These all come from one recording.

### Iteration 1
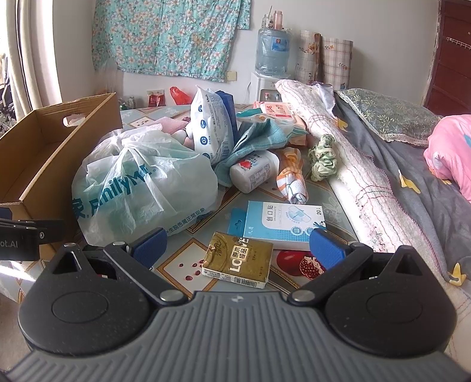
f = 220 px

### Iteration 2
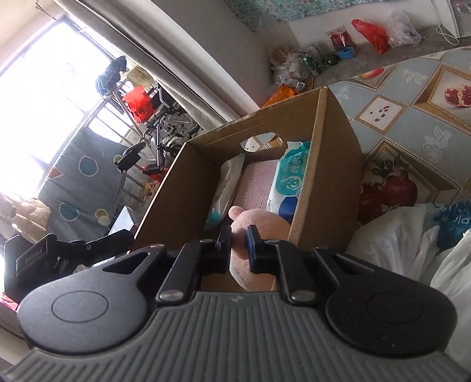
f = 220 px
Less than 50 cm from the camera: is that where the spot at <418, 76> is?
Yes.
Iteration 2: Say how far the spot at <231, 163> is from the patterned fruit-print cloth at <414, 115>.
Approximately 32.0 cm.
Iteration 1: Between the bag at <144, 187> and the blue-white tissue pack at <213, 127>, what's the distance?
Approximately 14.9 cm.
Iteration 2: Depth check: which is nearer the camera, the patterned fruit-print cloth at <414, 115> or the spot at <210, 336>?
The spot at <210, 336>.
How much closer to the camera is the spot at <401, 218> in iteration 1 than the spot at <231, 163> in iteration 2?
10.9 cm.
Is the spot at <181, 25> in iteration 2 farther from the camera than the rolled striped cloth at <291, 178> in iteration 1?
Yes.
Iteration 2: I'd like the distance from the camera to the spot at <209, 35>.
Approximately 121.1 cm.
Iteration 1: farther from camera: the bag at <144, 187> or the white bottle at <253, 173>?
The white bottle.
